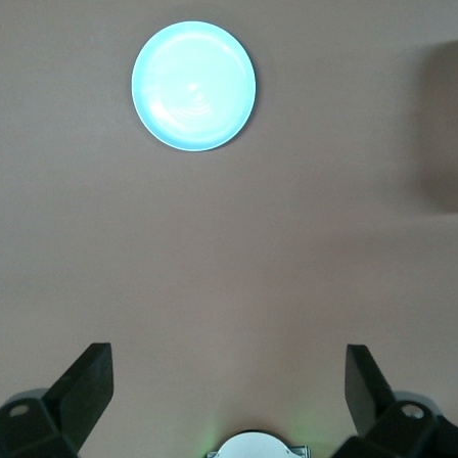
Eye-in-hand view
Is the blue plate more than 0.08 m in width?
yes
